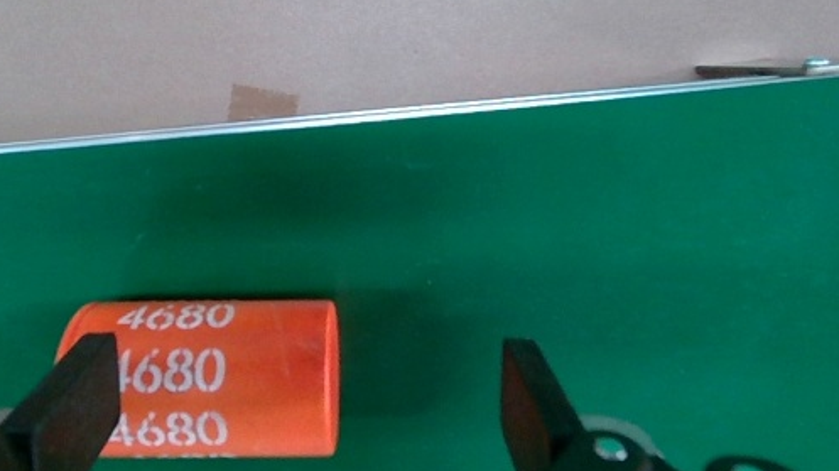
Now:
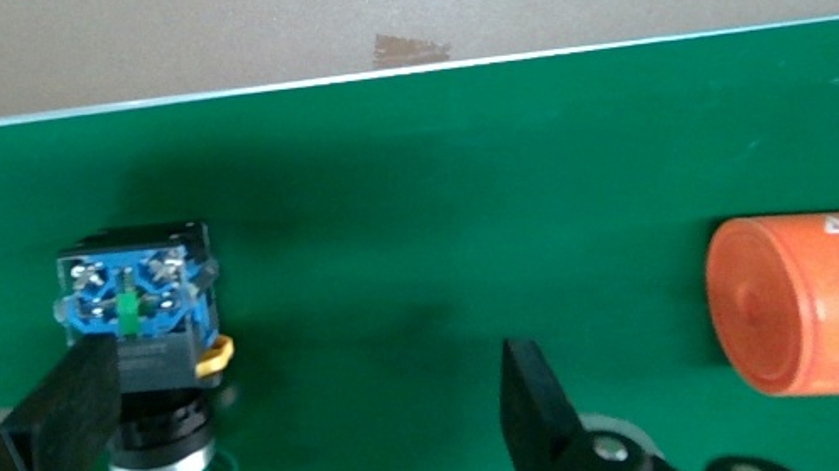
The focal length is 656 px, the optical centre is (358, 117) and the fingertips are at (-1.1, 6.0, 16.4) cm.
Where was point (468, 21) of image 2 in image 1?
[315, 73]
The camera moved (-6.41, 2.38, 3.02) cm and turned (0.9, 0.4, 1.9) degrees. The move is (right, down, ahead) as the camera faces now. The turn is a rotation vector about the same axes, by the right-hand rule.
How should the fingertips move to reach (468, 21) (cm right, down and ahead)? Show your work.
Match in image 1: (315, 73)
Lens distortion: small
Without the rotation = (315, 73) rotated by (-0.9, -0.4, -1.9) degrees = (309, 85)
Shift in x = 309 − 468 = -159 px
Pixels from centre = 309 − 358 = -49 px
Depth = (focal length × move right − pixels from centre × move ahead) ÷ shift = (656 × (-6.41) − (-49) × 3.02) ÷ (-159) = (-4204.96 − (-147.98)) ÷ (-159) = -4056.98 ÷ (-159) = 25.5 cm
Right of the camera = (x − centre x) × depth ÷ focal length = (468 − 358) × 25.5 ÷ 656 = 4.3 cm
Down from the camera = (y − centre y) × depth ÷ focal length = (21 − 117) × 25.5 ÷ 656 = -3.7 cm
Offset = (right, down, depth) − fingertips = (4.3, -3.7, 25.5) − (-1.1, 6.0, 16.4) = (5.4, -9.7, 9.1) cm
Is that point where the fingertips would close? no
